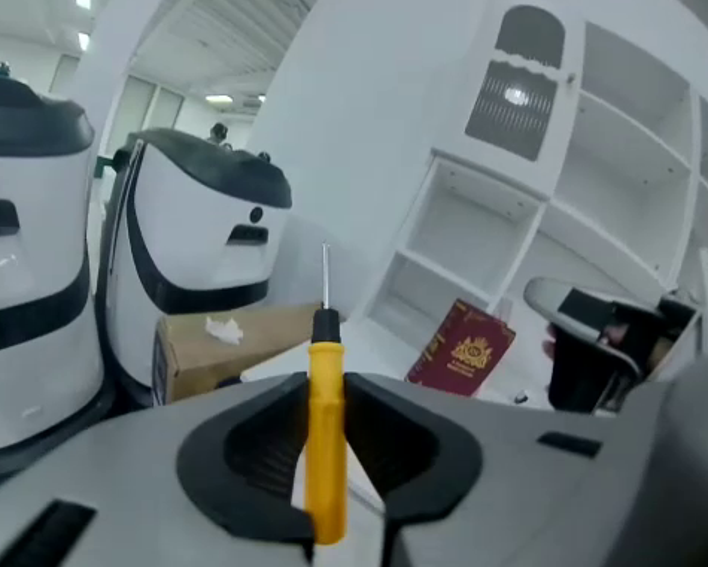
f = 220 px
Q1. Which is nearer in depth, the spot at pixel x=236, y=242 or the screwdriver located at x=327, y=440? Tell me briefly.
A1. The screwdriver located at x=327, y=440 is the nearer one.

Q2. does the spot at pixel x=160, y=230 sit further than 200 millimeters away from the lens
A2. yes

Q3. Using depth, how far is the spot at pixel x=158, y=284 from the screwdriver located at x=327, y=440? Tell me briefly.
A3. Estimated: 656 millimeters.

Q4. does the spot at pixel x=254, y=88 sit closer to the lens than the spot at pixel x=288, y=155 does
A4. no

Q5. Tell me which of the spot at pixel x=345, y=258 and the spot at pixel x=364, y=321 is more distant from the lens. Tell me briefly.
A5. The spot at pixel x=345, y=258 is further.

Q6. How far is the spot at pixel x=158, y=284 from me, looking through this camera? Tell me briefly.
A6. Estimated at 489 millimeters.

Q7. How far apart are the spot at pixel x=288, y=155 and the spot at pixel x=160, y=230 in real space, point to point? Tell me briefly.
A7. It comes to 798 millimeters.

